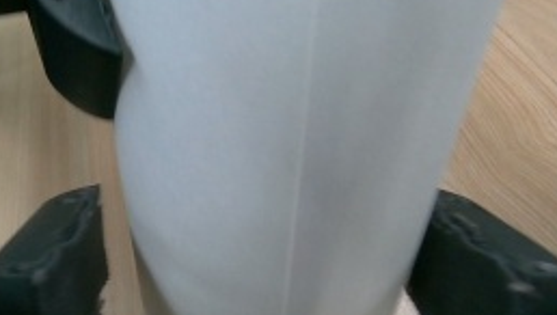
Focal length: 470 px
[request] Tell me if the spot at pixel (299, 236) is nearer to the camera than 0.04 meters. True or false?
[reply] false
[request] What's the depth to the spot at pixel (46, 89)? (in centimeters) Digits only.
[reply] 30.4
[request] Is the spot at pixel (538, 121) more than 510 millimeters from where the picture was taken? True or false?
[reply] false
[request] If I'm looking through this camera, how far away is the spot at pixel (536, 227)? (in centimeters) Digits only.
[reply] 20.1
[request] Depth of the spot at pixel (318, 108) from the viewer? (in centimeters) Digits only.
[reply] 5.7
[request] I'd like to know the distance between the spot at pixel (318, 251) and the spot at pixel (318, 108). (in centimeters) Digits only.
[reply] 2.2
